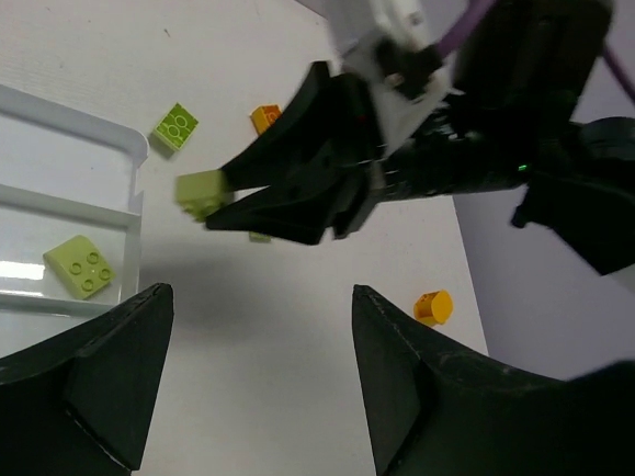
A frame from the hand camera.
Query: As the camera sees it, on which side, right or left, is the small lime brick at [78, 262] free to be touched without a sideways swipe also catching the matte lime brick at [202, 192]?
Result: left
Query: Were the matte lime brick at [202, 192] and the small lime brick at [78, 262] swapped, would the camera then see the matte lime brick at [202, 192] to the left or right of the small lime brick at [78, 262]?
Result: left
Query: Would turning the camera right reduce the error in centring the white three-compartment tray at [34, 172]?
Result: no
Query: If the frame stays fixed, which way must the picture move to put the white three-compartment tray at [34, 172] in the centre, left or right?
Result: right
